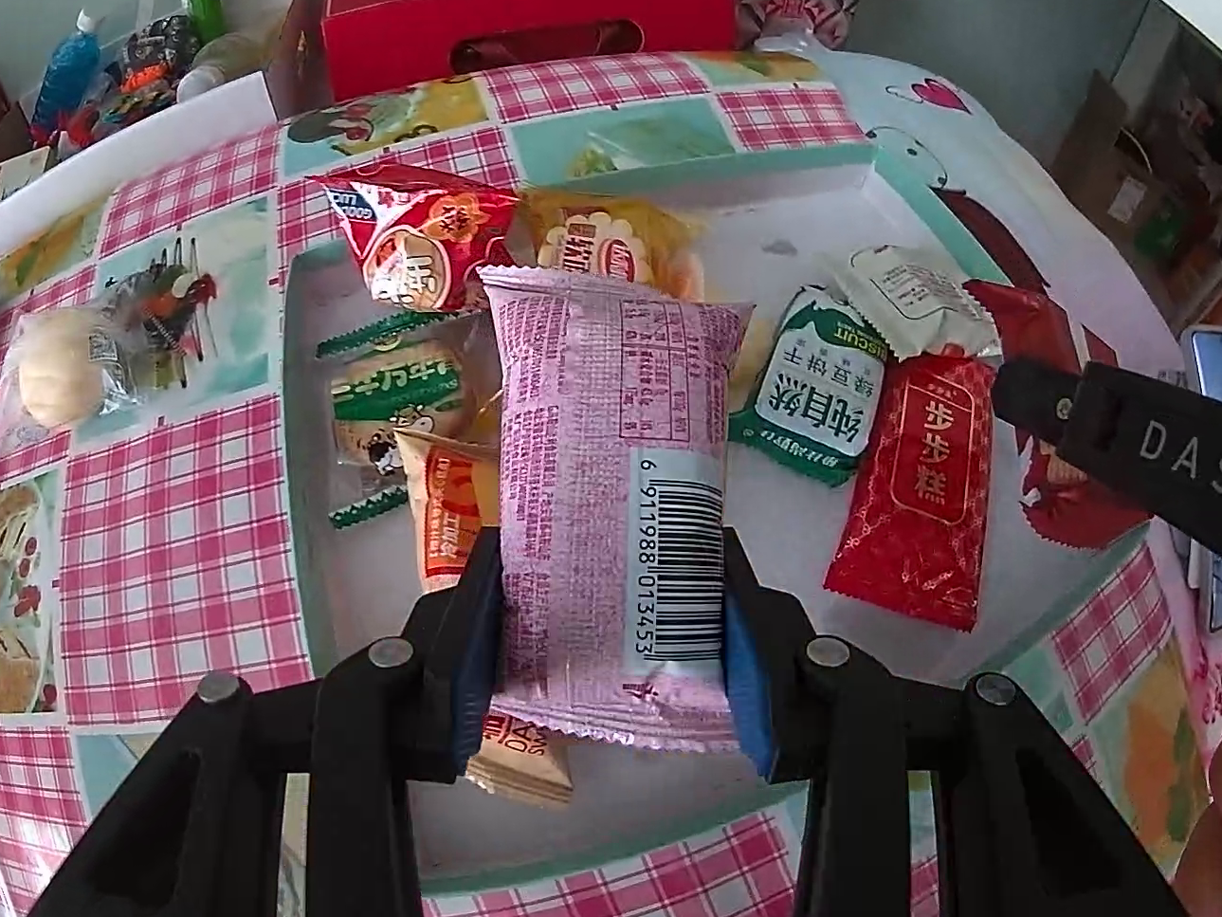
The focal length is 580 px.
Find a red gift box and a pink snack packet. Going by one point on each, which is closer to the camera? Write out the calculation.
Red gift box: pixel (527, 0), depth ≈ 36.0 cm
Pink snack packet: pixel (604, 464), depth ≈ 10.1 cm
Depths: 10.1 < 36.0
Closer to the camera: pink snack packet
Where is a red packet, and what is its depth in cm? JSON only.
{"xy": [918, 493], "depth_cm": 18.0}
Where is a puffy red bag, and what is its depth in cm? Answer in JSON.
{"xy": [425, 235], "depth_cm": 17.5}
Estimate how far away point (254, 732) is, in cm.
6.1
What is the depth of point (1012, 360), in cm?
12.9
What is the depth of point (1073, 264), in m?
0.267
